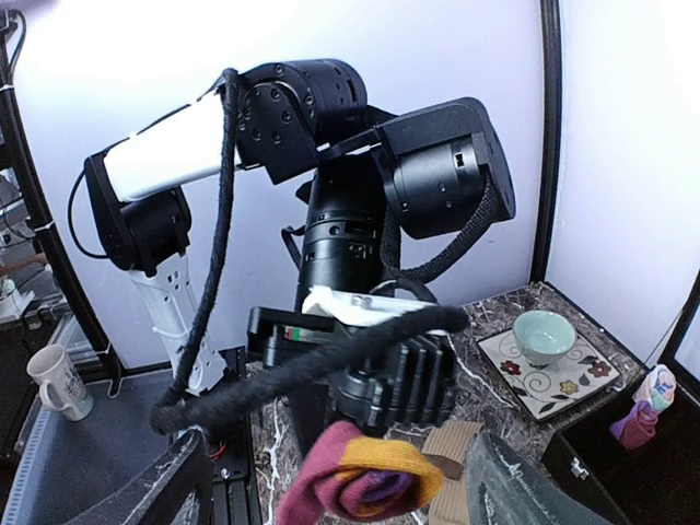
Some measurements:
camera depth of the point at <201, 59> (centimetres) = 49.3
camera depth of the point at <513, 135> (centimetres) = 68.8
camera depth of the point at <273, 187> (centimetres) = 62.5
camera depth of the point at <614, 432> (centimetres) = 39.4
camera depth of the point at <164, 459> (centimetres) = 7.2
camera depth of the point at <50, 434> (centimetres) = 54.1
